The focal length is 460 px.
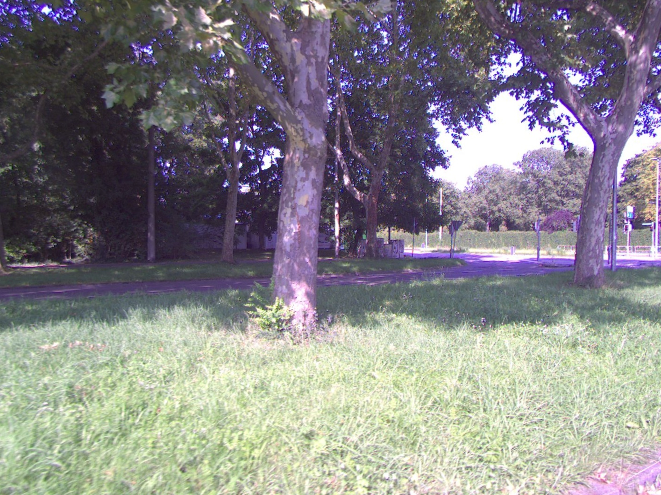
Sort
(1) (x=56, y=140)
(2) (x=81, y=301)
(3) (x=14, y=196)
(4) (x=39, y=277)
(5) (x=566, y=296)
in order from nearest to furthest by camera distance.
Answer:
(2) (x=81, y=301)
(5) (x=566, y=296)
(4) (x=39, y=277)
(1) (x=56, y=140)
(3) (x=14, y=196)

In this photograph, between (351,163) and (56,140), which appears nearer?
(56,140)

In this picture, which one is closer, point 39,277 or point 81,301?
point 81,301

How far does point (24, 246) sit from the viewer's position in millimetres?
23415

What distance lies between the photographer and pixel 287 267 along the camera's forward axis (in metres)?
5.82

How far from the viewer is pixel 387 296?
900 cm

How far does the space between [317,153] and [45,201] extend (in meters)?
24.8

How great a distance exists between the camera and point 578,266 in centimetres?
1286

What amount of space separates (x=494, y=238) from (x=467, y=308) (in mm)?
73011

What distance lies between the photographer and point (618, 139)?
38.5ft

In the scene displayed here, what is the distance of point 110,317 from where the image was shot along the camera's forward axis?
21.6 ft

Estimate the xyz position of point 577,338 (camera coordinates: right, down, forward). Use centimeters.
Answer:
(277, 98, 533)

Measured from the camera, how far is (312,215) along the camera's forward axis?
233 inches

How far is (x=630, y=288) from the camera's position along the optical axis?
451 inches

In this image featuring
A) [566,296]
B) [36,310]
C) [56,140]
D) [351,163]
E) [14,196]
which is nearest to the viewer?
[36,310]

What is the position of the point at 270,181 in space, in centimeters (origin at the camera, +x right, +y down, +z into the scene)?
(-489, -513, 3690)

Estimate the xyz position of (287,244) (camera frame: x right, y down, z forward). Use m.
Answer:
(-0.56, -0.03, 5.83)

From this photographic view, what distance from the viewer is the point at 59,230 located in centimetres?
2446

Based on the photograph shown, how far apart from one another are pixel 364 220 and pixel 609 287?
19.1 metres

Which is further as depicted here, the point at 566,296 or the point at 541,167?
the point at 541,167

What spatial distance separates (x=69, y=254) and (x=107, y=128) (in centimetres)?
803

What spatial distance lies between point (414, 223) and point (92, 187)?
2383 cm

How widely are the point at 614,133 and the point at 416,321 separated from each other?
336 inches
